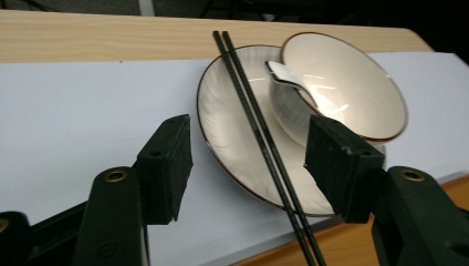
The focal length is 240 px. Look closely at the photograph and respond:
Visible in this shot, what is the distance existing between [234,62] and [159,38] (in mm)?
123

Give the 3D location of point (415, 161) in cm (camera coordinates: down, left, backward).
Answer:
(3.2, -20.5, -27.0)

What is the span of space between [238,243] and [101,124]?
143mm

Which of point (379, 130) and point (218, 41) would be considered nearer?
point (379, 130)

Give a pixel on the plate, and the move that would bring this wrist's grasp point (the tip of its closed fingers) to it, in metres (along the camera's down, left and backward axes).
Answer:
[232,133], offset (-0.002, 0.011, -0.105)

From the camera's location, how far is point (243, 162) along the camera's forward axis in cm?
20.4

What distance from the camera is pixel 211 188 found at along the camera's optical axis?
192mm

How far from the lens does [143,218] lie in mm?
61

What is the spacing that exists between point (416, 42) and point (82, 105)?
58.6cm

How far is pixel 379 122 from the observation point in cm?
20.1

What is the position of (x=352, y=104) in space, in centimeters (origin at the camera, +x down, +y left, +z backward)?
(-2.7, -11.1, -22.5)

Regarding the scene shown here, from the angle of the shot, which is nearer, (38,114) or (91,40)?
(38,114)

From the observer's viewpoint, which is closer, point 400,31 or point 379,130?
point 379,130

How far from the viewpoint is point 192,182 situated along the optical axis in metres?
0.190

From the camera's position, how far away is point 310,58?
21.9 centimetres

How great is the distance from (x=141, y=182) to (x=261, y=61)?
0.212 meters

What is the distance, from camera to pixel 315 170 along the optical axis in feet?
0.325

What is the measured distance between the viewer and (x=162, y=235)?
0.165m
